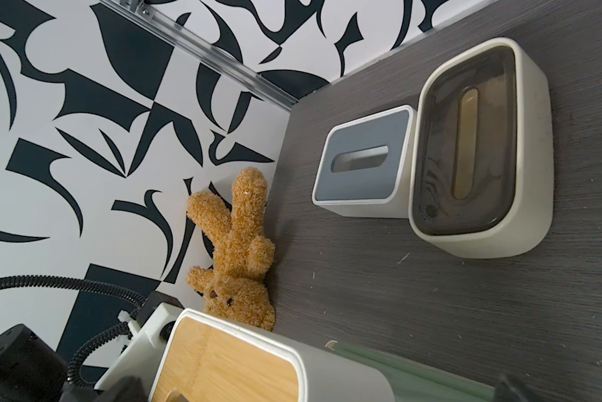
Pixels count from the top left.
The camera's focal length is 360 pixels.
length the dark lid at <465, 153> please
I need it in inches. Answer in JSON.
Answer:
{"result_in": 7.1}
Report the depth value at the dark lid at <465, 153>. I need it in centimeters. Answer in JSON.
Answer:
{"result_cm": 35.6}
